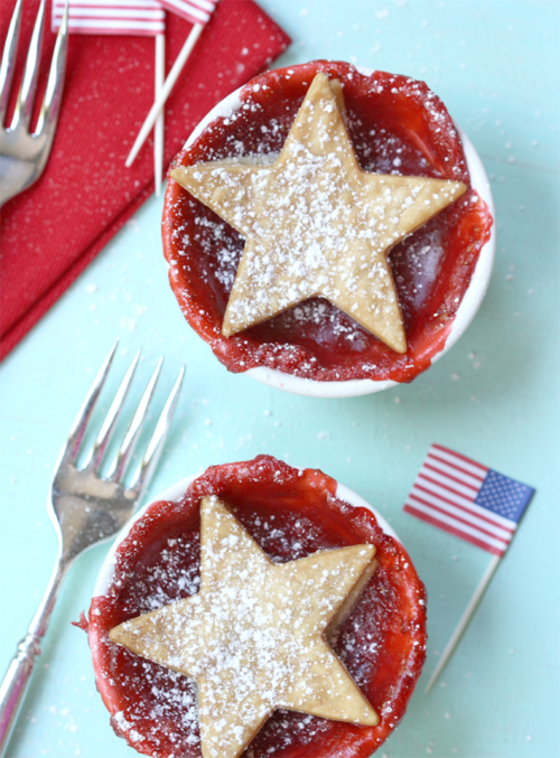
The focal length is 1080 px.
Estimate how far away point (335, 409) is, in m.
0.311
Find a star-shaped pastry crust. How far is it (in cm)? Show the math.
Pixel: (317, 221)
Edges: (180, 167), (400, 310)
Span in pixels = √((400 - 180)² + (310 - 167)²) = 262 px
True span ≈ 6.7 cm
Depth = focal length · true span / span in pixels = 1080 · 6.7 / 262 = 27.6 cm
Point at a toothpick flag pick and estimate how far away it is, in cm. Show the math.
Pixel: (467, 514)
Edges: (429, 689), (463, 456)
Span in pixels = √((463 - 429)² + (689 - 456)²) = 235 px
True span ≈ 6.7 cm
Depth = focal length · true span / span in pixels = 1080 · 6.7 / 235 = 30.8 cm
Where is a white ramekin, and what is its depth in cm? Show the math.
Pixel: (460, 315)
Edges: (346, 395), (456, 127)
Span in pixels = √((456 - 346)² + (395 - 127)²) = 290 px
True span ≈ 7.5 cm
Depth = focal length · true span / span in pixels = 1080 · 7.5 / 290 = 27.9 cm
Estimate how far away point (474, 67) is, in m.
0.310
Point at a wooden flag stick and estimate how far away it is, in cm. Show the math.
Pixel: (161, 113)
Edges: (157, 196), (160, 35)
Span in pixels = √((160 - 157)² + (196 - 35)²) = 161 px
True span ≈ 4.6 cm
Depth = focal length · true span / span in pixels = 1080 · 4.6 / 161 = 30.9 cm
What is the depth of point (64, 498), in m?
0.305
